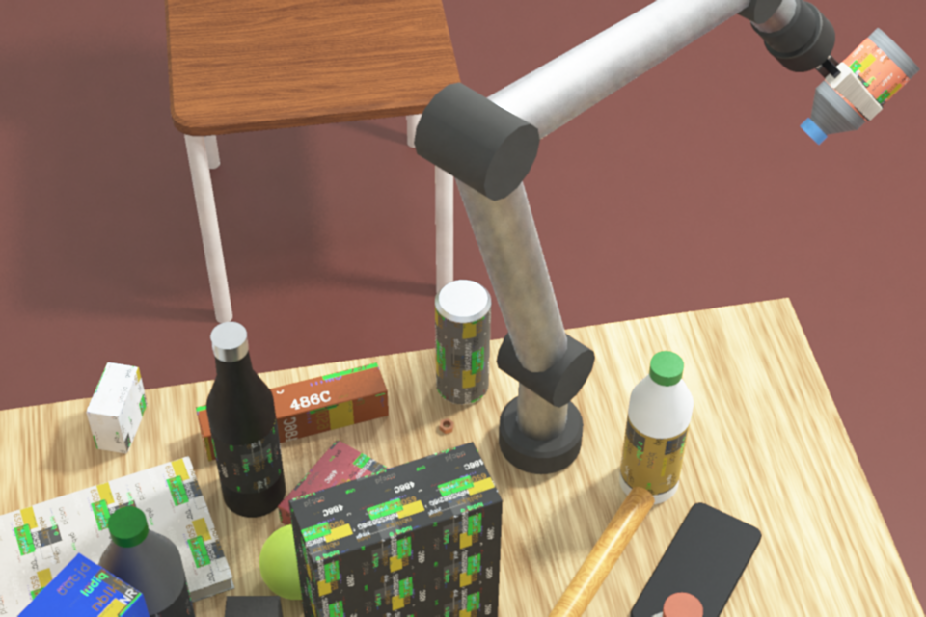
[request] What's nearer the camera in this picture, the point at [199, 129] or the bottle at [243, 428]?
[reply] the bottle at [243, 428]
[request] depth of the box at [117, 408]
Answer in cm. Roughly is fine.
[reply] 151 centimetres
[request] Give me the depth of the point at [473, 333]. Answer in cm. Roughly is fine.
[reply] 151 centimetres
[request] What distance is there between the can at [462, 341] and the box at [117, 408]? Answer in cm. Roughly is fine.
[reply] 33 centimetres
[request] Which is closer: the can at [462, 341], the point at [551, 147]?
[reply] the can at [462, 341]
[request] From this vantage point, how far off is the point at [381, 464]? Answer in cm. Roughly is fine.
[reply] 151 centimetres
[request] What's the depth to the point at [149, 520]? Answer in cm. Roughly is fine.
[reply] 148 centimetres
